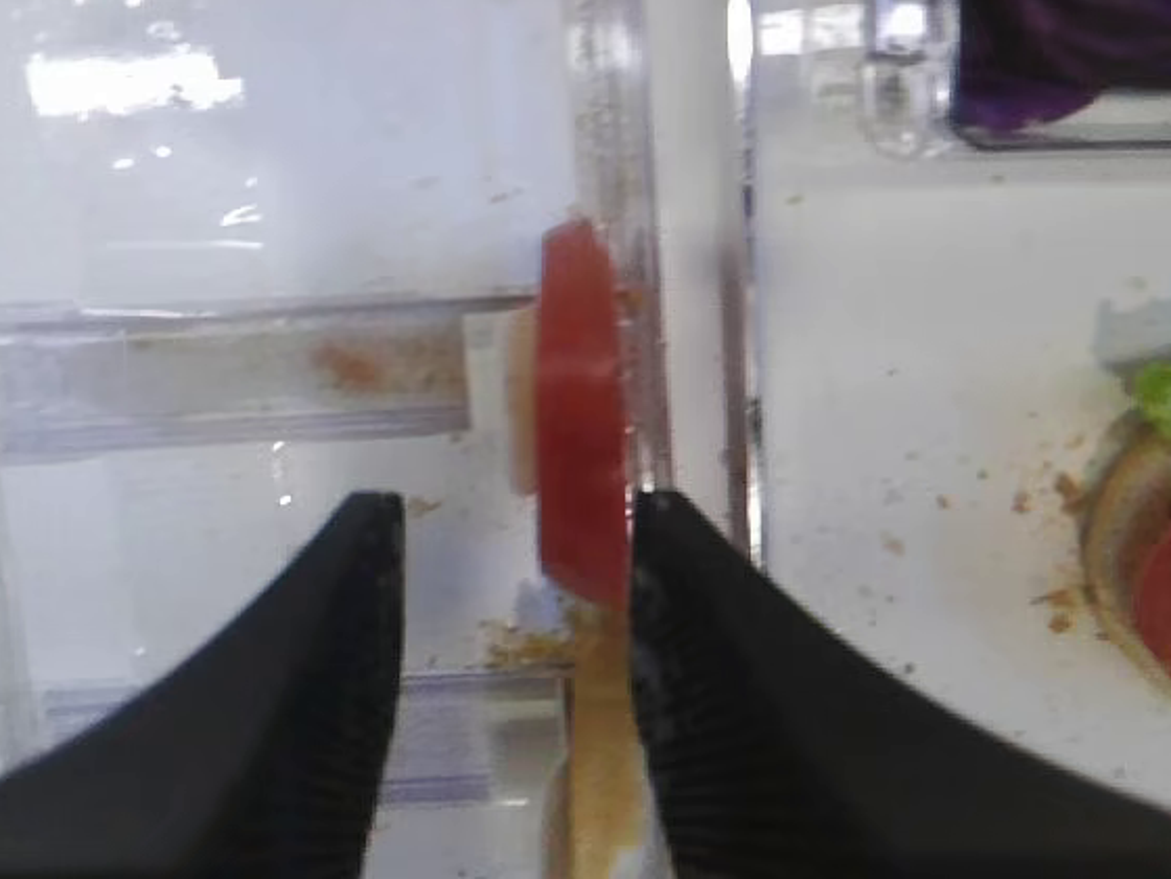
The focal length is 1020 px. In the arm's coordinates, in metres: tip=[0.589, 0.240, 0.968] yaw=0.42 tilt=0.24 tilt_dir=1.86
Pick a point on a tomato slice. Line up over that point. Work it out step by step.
Tomato slice: at (580, 392)
Going straight down, the gripper lands at: (499, 411)
Offset right in the image ≈ 0.014 m
Offset up in the image ≈ 0.008 m
Image right, in the arm's axes = (cos(yaw), sin(yaw)) = (cos(0.42), sin(0.42)) = (0.913, 0.408)
Image up, in the arm's axes = (-sin(yaw), cos(yaw)) = (-0.408, 0.913)
Move = offset right × image right + offset up × image up = 0.014 × (0.913, 0.408) + 0.008 × (-0.408, 0.913) = (0.010, 0.013) m
New position = tip + move = (0.589, 0.240) + (0.010, 0.013) = (0.599, 0.253) m
Length of the move = √(0.010² + 0.013²) = 0.016 m
Lined up already (within 0.02 m)? 0.016 < 0.02, so yes
